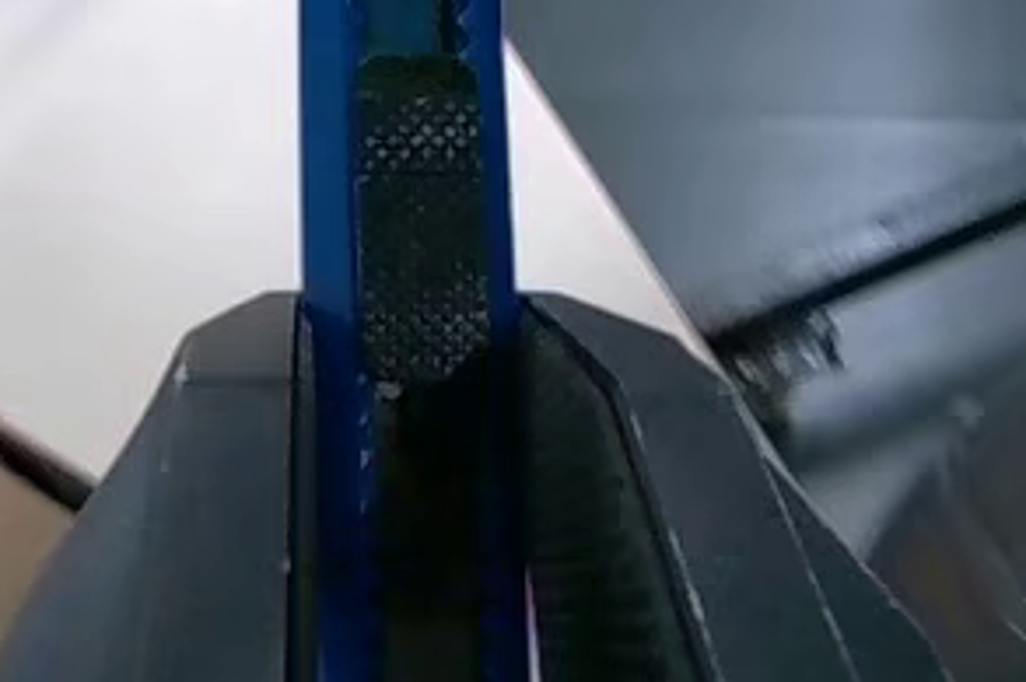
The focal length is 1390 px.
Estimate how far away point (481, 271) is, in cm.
9.6
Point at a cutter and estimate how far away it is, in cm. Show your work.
Location: (400, 78)
Edge pixels: (301, 259), (514, 254)
Size in pixels = sqrt((514 - 301)^2 + (259 - 254)^2) = 213 px
Real size ≈ 1.5 cm
Depth = focal length * real size / size in pixels = 1390 * 1.5 / 213 = 9.8 cm
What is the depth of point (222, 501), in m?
0.071
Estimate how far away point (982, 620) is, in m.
0.467
